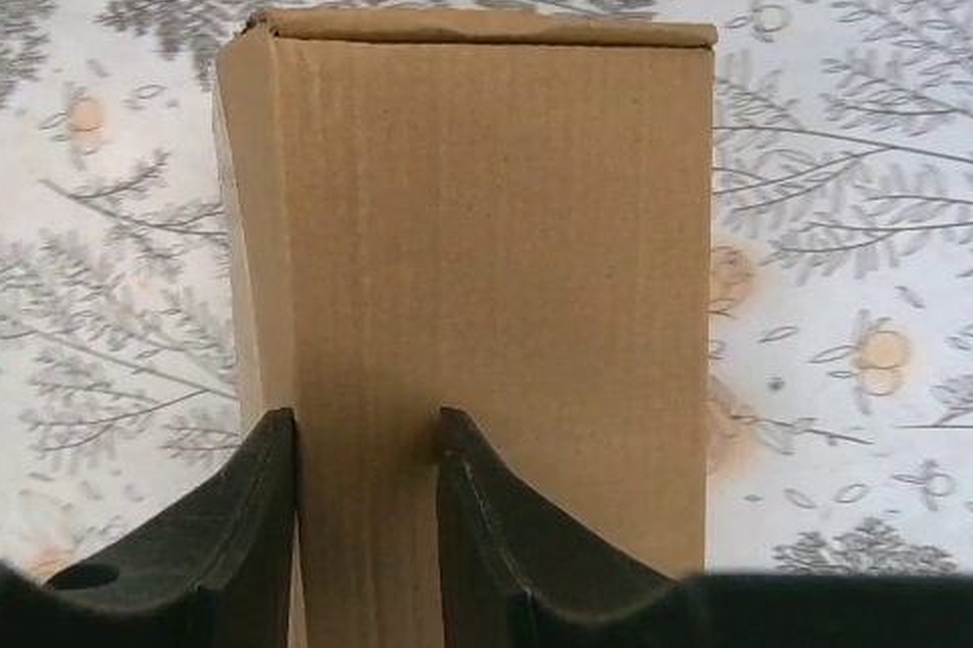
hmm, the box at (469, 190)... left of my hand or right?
right

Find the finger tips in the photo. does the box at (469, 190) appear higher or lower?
higher

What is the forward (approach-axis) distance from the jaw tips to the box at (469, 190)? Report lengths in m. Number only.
0.027

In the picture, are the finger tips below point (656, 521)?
no

